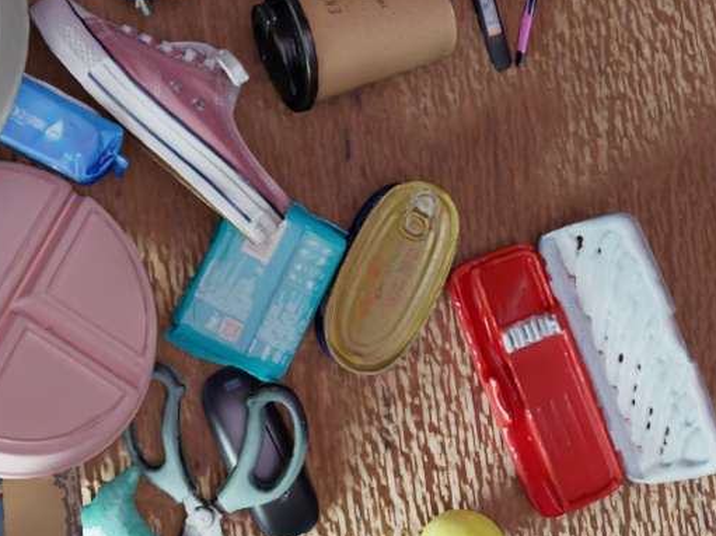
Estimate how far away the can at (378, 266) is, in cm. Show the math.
Edges: (426, 182), (352, 372)
Real size ≈ 15.1 cm
Apparent size = √((426 − 352)² + (372 − 182)²) = 204 px
Focal length ≈ 1290 px
Depth = focal length × real size ÷ apparent size = 1290 × 15.1 ÷ 204 = 95.5 cm
